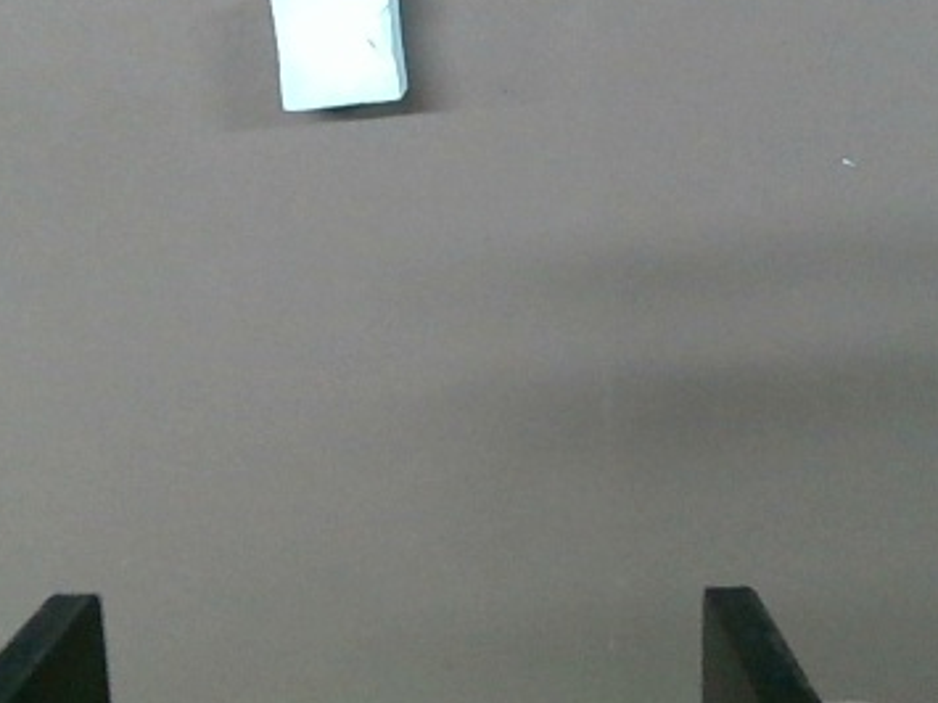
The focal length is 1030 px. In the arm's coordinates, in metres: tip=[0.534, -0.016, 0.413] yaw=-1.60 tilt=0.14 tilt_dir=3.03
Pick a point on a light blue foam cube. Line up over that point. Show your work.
Light blue foam cube: pixel (339, 22)
Going straight down, the gripper lands at: (462, 213)
Error right in the picture ~ -0.056 m
Error up in the picture ~ 0.105 m
Picture right, in the arm's axes = (cos(yaw), sin(yaw)) = (cos(-1.60), sin(-1.60)) = (-0.029, -1.000)
Picture up, in the arm's axes = (-sin(yaw), cos(yaw)) = (1.000, -0.029)
Move = error right * picture right + error up * picture up = -0.056 * (-0.029, -1.000) + 0.105 * (1.000, -0.029) = (0.107, 0.053) m
Goal = tip + move = (0.534, -0.016) + (0.107, 0.053) = (0.641, 0.037) m
Distance to move = sqrt(0.107**2 + 0.053**2) = 0.119 m
Lined up already (within 0.02 m)? 0.119 >= 0.02, so no
